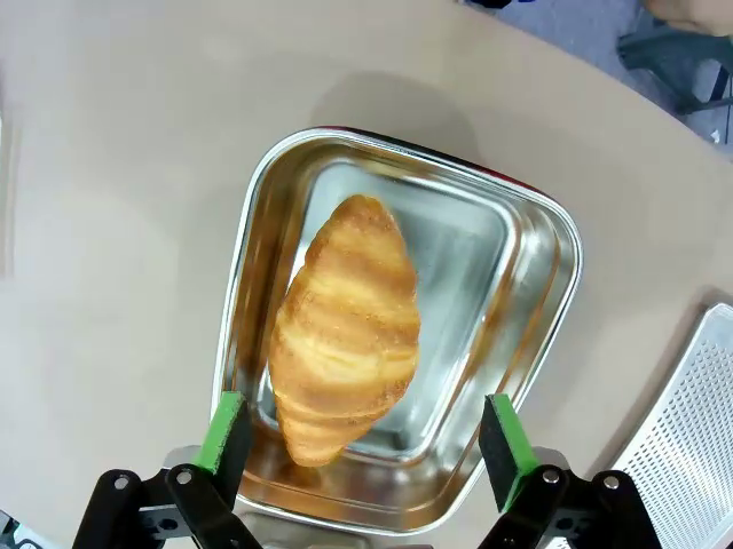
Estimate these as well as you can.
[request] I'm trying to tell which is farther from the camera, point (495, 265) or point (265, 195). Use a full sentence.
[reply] Of point (495, 265) and point (265, 195), the more distant from the viewpoint is point (495, 265).
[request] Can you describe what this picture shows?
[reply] A golden-brown croissant lies in a shiny metal tray, with two black gripper fingers with green pads near the bottom of the view.
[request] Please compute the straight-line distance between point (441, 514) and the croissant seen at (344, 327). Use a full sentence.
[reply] The actual distance between point (441, 514) and the croissant seen at (344, 327) is close to 11.5cm.
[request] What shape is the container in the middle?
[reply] Rectangular with rounded corners
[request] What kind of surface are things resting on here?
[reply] A plain, light beige tabletop
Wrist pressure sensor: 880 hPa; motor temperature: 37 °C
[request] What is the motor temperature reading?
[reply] 37 °C
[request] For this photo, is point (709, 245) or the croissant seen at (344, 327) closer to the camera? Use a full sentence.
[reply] Comparing point (709, 245) with the croissant seen at (344, 327), the nearer to the camera is the croissant seen at (344, 327).
